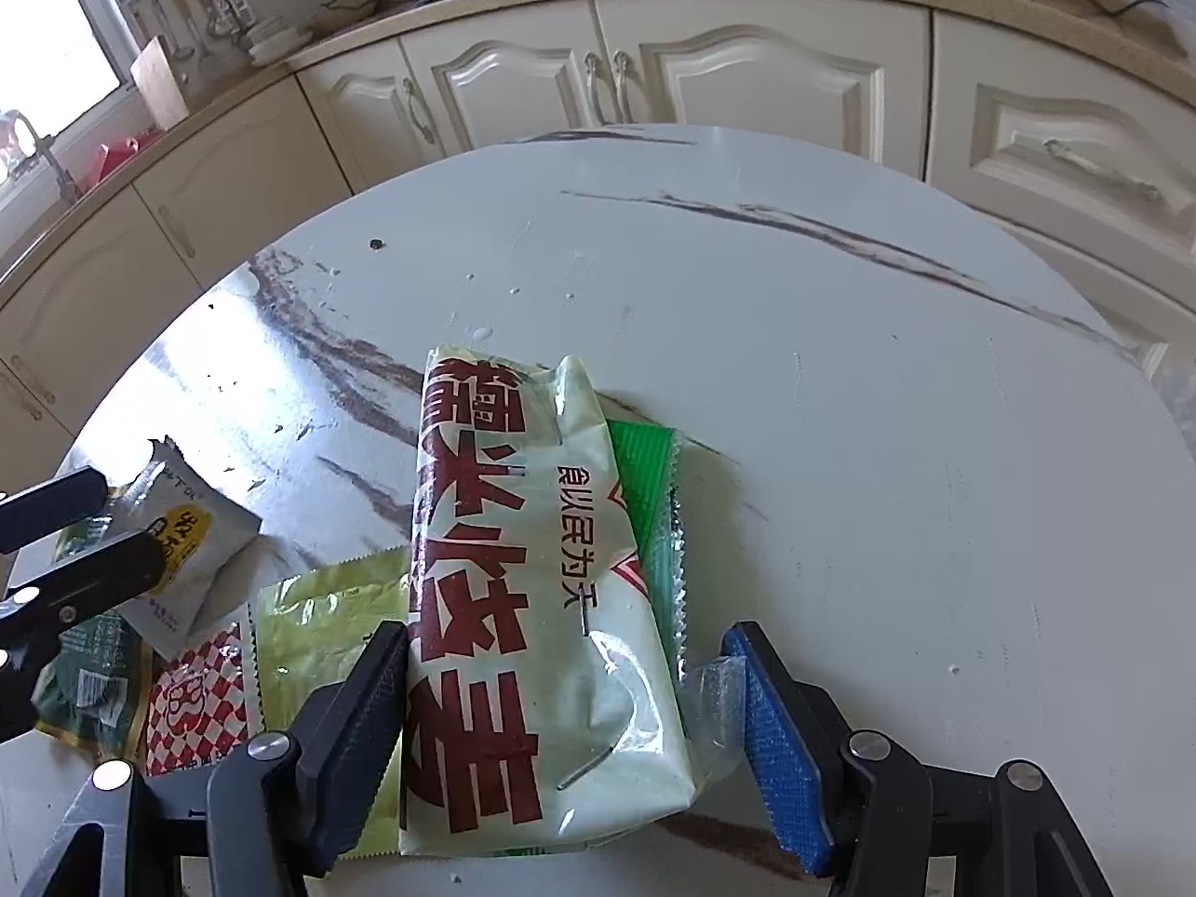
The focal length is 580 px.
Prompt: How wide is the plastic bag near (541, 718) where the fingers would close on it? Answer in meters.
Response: approx. 0.048 m

